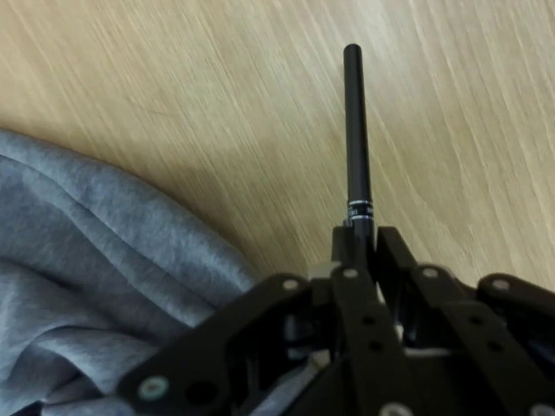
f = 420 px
Between point <531, 346> and the grey sweatshirt near <70, 231>, what's closest to the camera?
point <531, 346>
How far into the scene is point <144, 293>, counting from the camera?
0.248 m
Is point <398, 133> nearer than 0.2 m to the camera or not?
no
At what distance from the camera does point <514, 242> appear?
0.258 m
Say the depth of point <191, 312>.
0.240 m
how far away is point <262, 112> from the camera in this shot
0.262 m
What's the z-distance of point <96, 362> from the camera?
0.228 m
